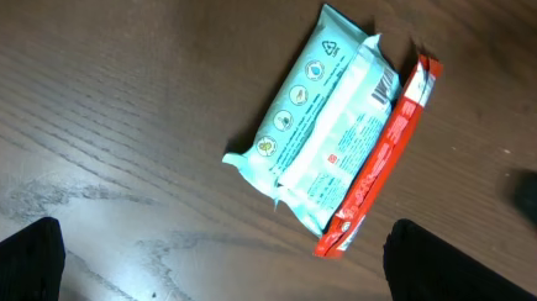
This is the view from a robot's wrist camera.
required lateral move for the teal packet: right
forward gap from the fingertips along the gripper's pointing direction to the teal packet: 14.7 cm
